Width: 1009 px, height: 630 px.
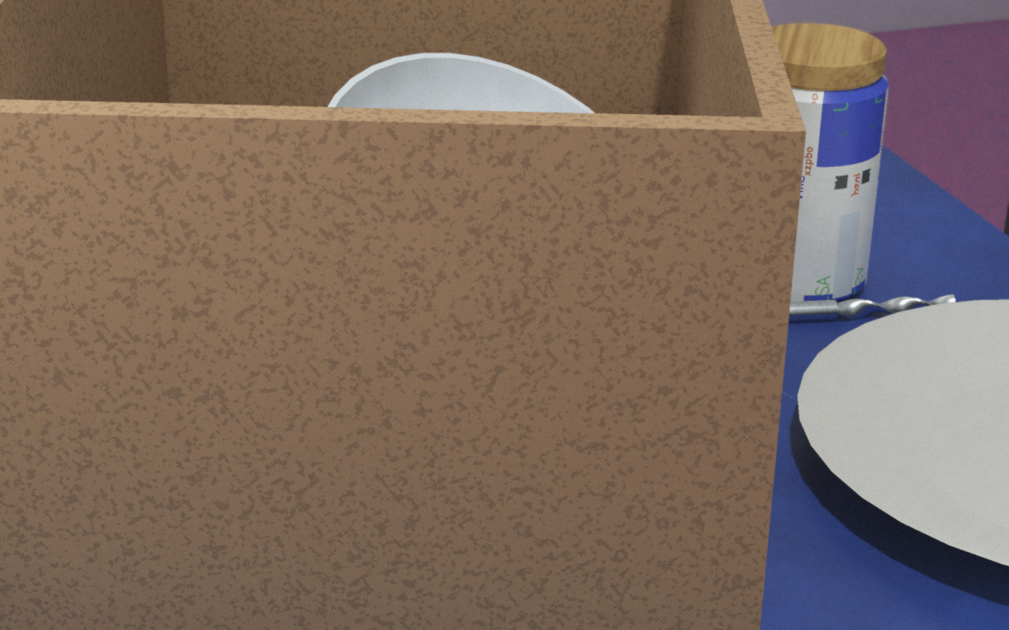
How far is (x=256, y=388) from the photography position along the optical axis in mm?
608

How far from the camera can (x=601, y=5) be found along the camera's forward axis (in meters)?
0.943

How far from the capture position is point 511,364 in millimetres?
601

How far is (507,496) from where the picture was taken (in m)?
0.624

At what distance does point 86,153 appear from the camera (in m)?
0.572

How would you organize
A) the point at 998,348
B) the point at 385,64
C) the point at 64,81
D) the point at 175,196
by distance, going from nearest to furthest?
the point at 175,196 < the point at 64,81 < the point at 385,64 < the point at 998,348

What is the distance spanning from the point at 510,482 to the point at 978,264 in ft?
1.552

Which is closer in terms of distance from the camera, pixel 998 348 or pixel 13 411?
pixel 13 411

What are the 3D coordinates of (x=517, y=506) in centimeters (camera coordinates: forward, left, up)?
(62.6, -0.5, -6.7)

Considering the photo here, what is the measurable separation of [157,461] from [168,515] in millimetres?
22

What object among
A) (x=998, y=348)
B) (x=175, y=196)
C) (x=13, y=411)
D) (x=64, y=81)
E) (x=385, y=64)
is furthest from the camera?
(x=998, y=348)

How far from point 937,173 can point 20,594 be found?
316.0cm

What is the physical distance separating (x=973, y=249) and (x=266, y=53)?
1.353ft

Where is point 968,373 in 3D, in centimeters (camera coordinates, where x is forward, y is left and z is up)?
(87.2, -22.5, -2.9)

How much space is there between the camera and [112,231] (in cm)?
58.4

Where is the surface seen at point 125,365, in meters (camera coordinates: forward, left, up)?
(0.606, 0.128, -0.017)

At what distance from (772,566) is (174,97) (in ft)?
1.429

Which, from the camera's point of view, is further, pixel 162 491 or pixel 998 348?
pixel 998 348

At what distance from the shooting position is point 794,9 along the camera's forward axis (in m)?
4.346

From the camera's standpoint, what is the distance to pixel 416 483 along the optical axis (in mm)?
623

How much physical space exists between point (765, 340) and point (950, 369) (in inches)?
12.13

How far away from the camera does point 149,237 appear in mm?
585

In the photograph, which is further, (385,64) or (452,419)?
(385,64)
